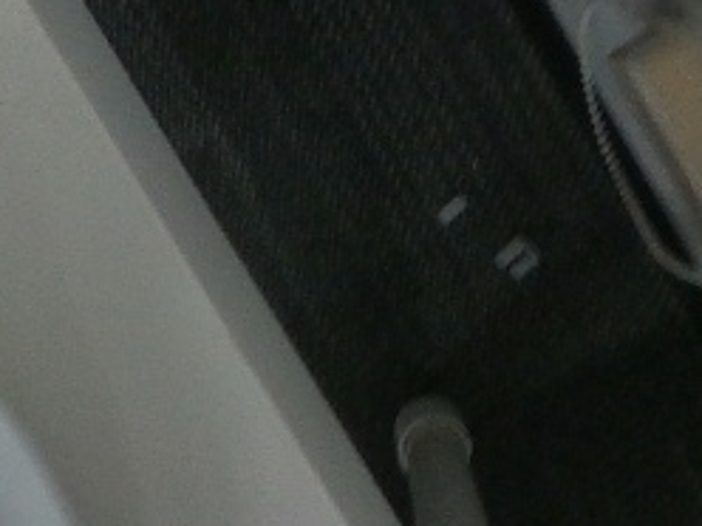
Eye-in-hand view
What distance separates the dark floor strip located at 377,66 from the camera?
[1] 436 mm [2] 823 mm
-> 2
Need depth of pixel 32,80 from the camera.
[1] 141 mm [2] 66 mm
-> 1
Report the depth value at pixel 505,219.
[1] 839 mm [2] 179 mm [3] 388 mm
-> 1
the depth at pixel 553,473?
[1] 864 mm [2] 176 mm [3] 508 mm [4] 299 mm
-> 1
Range to pixel 525,216?
[1] 839 mm [2] 2990 mm [3] 1584 mm [4] 445 mm
-> 1
Which is the more faraway one, pixel 414,128 or pixel 49,445?
[1] pixel 414,128 [2] pixel 49,445
-> 1
Quick one: depth of pixel 225,386?
[1] 146 mm [2] 209 mm [3] 299 mm
-> 1
